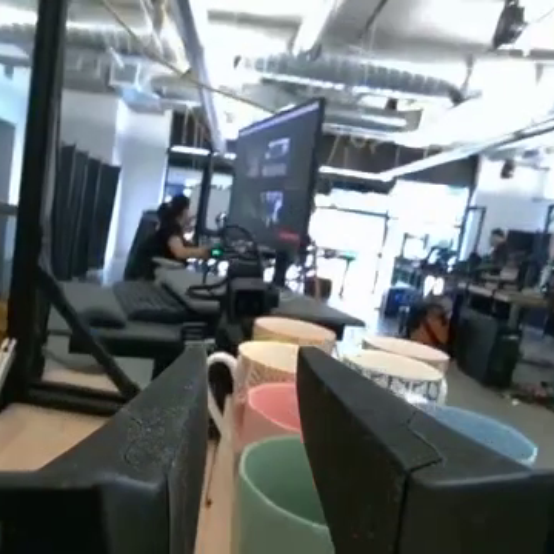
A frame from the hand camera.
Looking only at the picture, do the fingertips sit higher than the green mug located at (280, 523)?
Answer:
Yes.
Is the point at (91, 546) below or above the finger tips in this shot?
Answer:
The point at (91, 546) appears below the finger tips in the shot.
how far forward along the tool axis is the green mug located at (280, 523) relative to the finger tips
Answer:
Moving straight along its axis, the tool tip reaches the level of the green mug located at (280, 523) after 2.5 in.
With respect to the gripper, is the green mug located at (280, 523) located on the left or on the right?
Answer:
Compared with the jaws, the green mug located at (280, 523) is off to the right.
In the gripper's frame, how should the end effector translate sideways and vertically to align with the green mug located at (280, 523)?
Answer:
To center the green mug located at (280, 523) on the tool axis, the gripper moves 0.7 in right and 4.5 in down.
